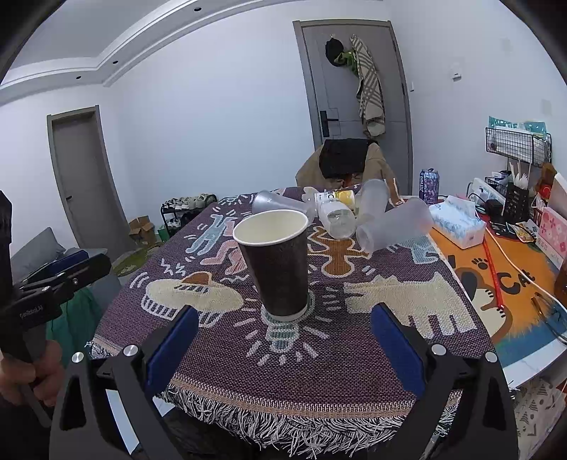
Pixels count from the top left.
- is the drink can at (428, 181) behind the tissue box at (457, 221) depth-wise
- yes
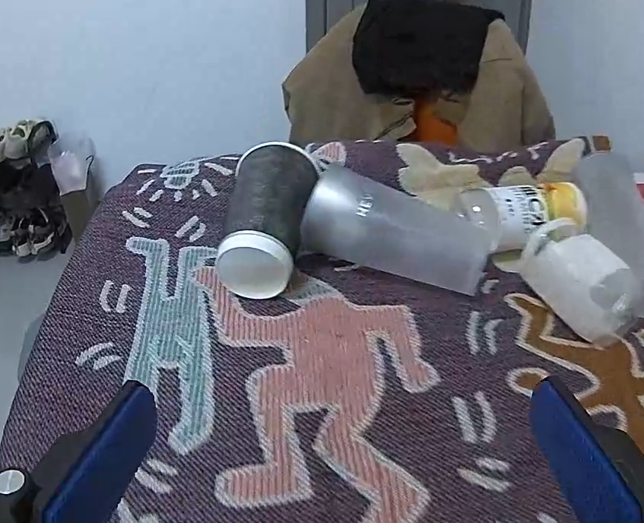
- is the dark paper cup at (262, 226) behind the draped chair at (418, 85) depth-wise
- no
